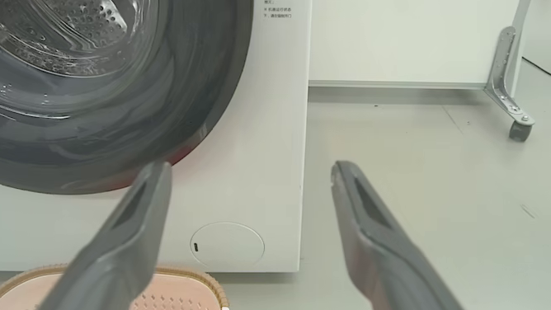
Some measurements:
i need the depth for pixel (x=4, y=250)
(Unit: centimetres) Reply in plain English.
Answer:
Maybe 60.6 cm.
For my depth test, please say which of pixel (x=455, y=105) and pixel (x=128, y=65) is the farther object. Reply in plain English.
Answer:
Pixel (x=455, y=105) lies farther out.
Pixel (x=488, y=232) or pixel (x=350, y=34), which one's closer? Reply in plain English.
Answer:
It looks like pixel (x=488, y=232) is nearer.
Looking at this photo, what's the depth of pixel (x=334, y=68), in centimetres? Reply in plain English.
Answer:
That's 109.3 cm.
